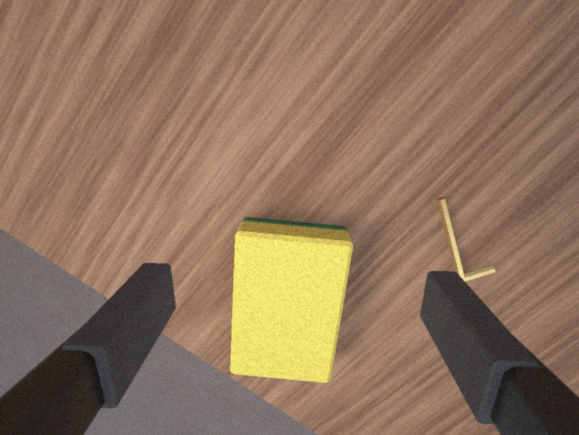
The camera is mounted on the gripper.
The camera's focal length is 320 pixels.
Please report the distance between the lens and the hex key located at [454, 246].
Roughly 18 centimetres

What's the depth of the sponge located at [288, 298] in this frame?
Roughly 17 centimetres

Check whether the distance from the camera to pixel [219, 293] is below 10 centimetres. Return a boolean.
False

What depth would a depth sensor at the camera report for pixel [313, 176]?
Roughly 17 centimetres

What's the depth to pixel [194, 195]?
Roughly 18 centimetres

Pixel [448, 419] — depth?
Roughly 23 centimetres

Who's closer to the camera, pixel [36, 308] or pixel [130, 3]?
Pixel [130, 3]

